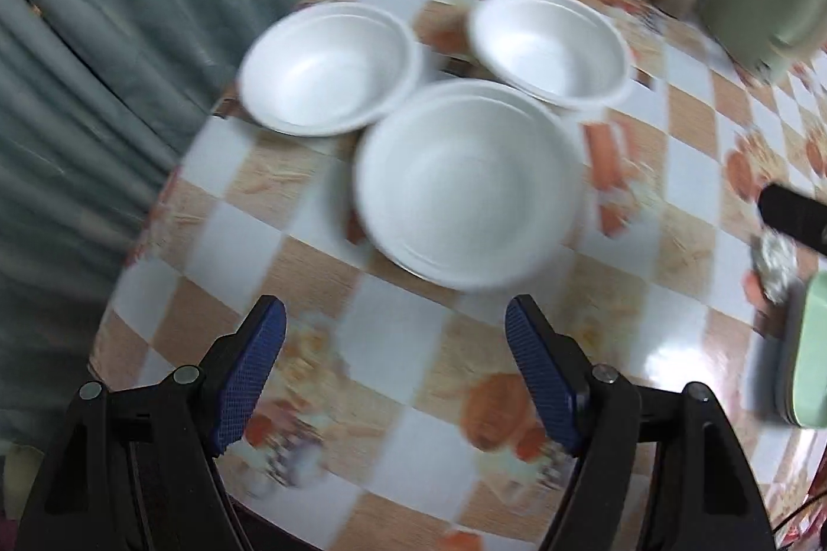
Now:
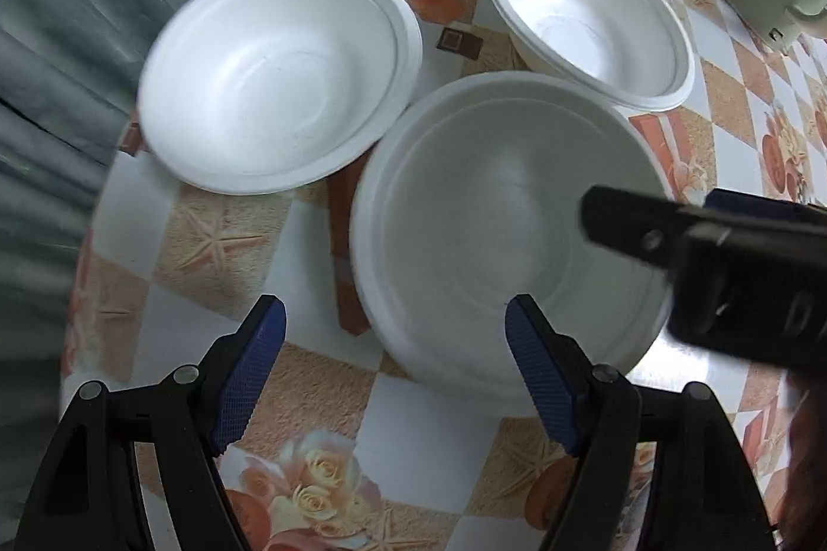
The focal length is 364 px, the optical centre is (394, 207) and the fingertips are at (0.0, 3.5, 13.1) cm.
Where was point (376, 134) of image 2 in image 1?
[383, 111]
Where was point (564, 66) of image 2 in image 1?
[517, 81]
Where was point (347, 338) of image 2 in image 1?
[348, 246]
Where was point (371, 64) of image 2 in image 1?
[391, 75]
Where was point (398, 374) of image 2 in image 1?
[380, 276]
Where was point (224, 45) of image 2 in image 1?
[296, 54]
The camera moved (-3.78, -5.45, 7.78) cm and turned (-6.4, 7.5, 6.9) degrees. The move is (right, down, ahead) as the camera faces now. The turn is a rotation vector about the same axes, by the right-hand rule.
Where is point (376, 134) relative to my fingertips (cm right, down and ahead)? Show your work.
Match in image 1: (383, 111)
Lens distortion: small
Without the rotation = (383, 111) rotated by (6.4, -7.5, -6.9) degrees = (319, 69)
Disparity in y = 69 - 134 = -65 px
Pixels from centre = 69 - 207 = -138 px
Depth = (focal length * move down - pixels from centre * move ahead) / disparity = (364 * (-5.45) - (-138) * 7.78) / (-65) = (-1983.8 - (-1073.64)) / (-65) = -910.16 / (-65) = 14.0 cm
Right of the camera = (x - centre x) * depth / focal length = (376 - 394) * 14.0 / 364 = -0.7 cm
Down from the camera = (y - centre y) * depth / focal length = (134 - 207) * 14.0 / 364 = -2.8 cm
From the fingertips = (right, down, depth) - fingertips = (-0.7, -2.8, 14.0) - (0.0, 3.5, 13.1) = (-0.7, -6.3, 0.9) cm
Would the fingertips close on that exact spot? no
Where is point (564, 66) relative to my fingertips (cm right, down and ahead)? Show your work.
Match in image 1: (517, 81)
Lens distortion: too large to triangulate
Depth by eye ≈ 13.4 cm
Right of the camera ≈ 7.2 cm
Down from the camera ≈ -6.0 cm
From the fingertips = (right, down, depth) - fingertips = (7.2, -6.0, 13.4) - (0.0, 3.5, 13.1) = (7.2, -9.5, 0.3) cm
Would the fingertips close on that exact spot? no
